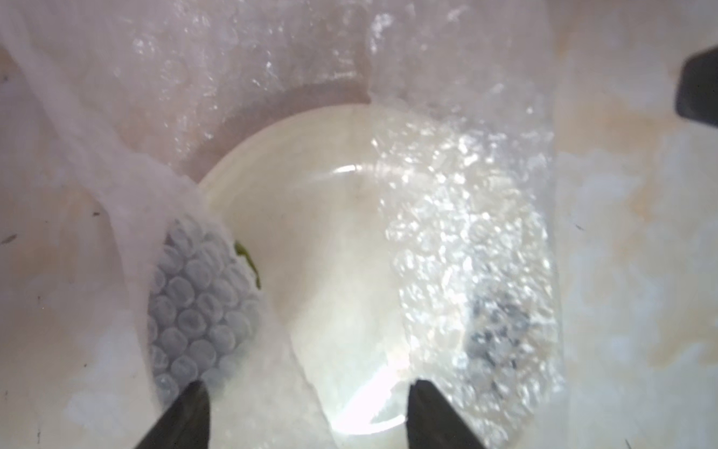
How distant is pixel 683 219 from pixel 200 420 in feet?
0.657

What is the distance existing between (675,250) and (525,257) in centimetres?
6.7

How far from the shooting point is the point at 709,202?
0.177m

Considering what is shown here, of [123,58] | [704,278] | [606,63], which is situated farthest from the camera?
[704,278]

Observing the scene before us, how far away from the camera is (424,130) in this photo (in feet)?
0.476

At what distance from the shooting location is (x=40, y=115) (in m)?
0.117

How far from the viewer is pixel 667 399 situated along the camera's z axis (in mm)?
185

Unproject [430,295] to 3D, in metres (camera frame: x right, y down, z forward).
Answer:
(0.027, 0.026, 0.155)

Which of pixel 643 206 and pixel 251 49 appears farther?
pixel 643 206

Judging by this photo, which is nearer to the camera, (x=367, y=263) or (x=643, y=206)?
(x=367, y=263)

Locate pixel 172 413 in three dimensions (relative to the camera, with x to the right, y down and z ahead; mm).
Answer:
(-42, 39, 78)

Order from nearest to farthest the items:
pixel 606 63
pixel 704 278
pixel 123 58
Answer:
pixel 123 58, pixel 606 63, pixel 704 278

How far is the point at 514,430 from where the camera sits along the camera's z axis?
17.2cm

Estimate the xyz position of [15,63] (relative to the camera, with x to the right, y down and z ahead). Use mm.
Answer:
(-127, -56, 113)

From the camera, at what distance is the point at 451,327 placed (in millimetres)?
159

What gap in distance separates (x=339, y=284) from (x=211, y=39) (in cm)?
10.1

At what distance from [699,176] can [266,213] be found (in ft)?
0.596

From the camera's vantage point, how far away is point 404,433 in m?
0.162

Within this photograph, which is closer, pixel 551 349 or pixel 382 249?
pixel 382 249

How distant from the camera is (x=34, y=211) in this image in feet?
0.397

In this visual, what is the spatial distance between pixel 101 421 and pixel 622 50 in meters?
0.252

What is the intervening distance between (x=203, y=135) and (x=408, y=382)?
12.4 centimetres

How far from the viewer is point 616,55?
0.525 ft
